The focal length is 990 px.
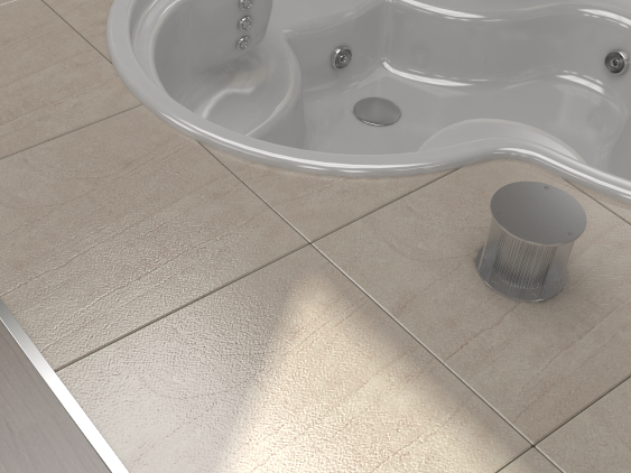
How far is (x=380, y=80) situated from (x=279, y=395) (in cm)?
192

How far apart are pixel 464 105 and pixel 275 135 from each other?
0.77 meters

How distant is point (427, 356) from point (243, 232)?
388 mm

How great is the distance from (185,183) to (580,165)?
2.40 feet

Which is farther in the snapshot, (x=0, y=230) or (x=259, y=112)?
(x=259, y=112)

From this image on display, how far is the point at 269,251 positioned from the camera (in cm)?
168

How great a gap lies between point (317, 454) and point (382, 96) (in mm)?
1914

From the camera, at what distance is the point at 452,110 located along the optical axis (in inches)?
123

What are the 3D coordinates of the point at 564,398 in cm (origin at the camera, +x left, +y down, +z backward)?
(-37, 24, -150)

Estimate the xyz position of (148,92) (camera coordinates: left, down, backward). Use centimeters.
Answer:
(33, -29, -195)

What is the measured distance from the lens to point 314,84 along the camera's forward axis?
3093 millimetres

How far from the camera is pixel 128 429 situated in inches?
54.8

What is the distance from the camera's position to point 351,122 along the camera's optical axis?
3033mm

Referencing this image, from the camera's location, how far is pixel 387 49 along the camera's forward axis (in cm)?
324

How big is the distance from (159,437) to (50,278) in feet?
1.19

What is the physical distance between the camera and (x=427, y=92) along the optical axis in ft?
10.4

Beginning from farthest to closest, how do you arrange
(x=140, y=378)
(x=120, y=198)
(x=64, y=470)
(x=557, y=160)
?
(x=557, y=160), (x=120, y=198), (x=140, y=378), (x=64, y=470)

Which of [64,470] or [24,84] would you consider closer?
[64,470]

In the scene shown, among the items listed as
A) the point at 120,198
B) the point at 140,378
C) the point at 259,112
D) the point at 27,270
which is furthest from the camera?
the point at 259,112

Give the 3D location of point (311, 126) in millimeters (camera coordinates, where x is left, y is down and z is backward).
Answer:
(14, -333, -2996)

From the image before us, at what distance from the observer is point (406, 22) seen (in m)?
3.15

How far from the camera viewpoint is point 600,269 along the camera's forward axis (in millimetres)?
1712

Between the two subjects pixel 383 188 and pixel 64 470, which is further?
pixel 383 188
